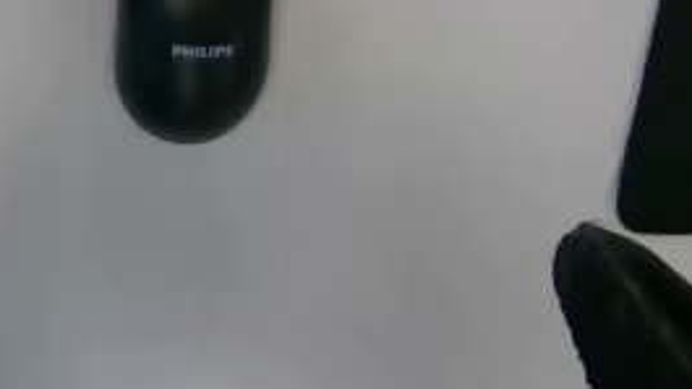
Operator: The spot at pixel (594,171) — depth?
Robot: around 374 mm
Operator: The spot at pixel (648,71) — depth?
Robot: around 368 mm
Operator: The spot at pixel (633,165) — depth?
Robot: around 378 mm
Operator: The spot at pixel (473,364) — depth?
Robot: around 383 mm
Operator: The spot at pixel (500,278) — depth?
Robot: around 375 mm
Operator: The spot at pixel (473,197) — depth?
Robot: around 361 mm
